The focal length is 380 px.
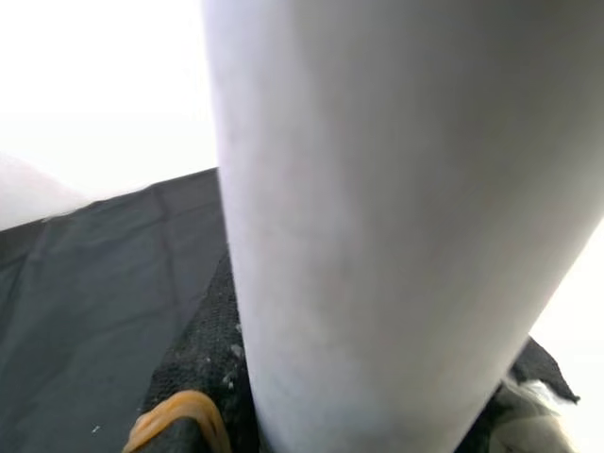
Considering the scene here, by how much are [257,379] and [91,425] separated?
244 mm

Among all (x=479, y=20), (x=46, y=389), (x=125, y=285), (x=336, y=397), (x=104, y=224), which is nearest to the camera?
(x=479, y=20)

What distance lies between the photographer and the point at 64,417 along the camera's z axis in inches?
10.04

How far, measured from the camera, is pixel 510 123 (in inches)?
1.57

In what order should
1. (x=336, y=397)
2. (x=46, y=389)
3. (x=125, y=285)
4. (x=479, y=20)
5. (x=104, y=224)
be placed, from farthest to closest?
(x=104, y=224), (x=125, y=285), (x=46, y=389), (x=336, y=397), (x=479, y=20)

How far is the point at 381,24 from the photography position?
38mm

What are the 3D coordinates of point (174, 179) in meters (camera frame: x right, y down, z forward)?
(-0.192, -0.067, 0.570)

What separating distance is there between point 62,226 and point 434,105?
0.572 m

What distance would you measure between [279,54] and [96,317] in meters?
0.361

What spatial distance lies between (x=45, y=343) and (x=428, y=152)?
0.377 m

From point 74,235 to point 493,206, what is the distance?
53.5 cm

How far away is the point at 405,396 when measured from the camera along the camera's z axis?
0.198 feet

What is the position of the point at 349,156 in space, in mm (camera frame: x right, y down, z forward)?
(5, -8, 43)

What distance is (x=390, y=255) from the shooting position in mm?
48

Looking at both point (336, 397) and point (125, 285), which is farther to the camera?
point (125, 285)

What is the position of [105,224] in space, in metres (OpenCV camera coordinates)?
(-0.253, -0.001, 0.489)

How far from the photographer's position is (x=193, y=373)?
0.199 feet

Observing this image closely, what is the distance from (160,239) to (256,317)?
1.308ft

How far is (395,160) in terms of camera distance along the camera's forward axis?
43 millimetres

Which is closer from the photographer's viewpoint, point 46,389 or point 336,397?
point 336,397

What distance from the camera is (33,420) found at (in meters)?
0.257

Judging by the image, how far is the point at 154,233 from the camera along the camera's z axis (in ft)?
1.462

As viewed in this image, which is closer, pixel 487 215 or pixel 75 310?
pixel 487 215
